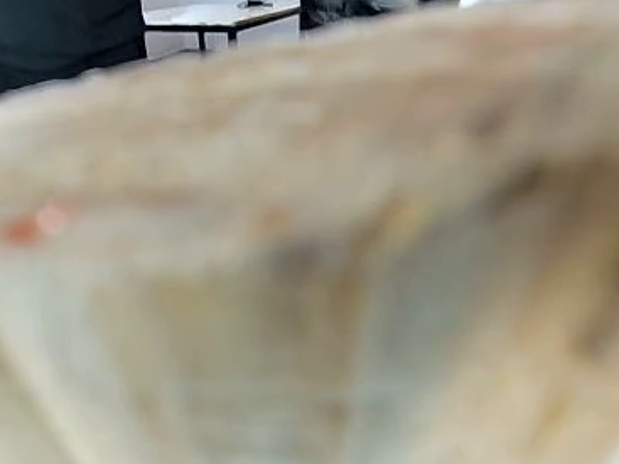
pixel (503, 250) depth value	1.6 inches.
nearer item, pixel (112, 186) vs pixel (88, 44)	Pixel (112, 186).
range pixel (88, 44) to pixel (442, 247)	46.2 inches.
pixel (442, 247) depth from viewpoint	1.6 inches.
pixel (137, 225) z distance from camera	1.6 inches.
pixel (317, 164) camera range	1.8 inches.
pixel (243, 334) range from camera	1.6 inches.
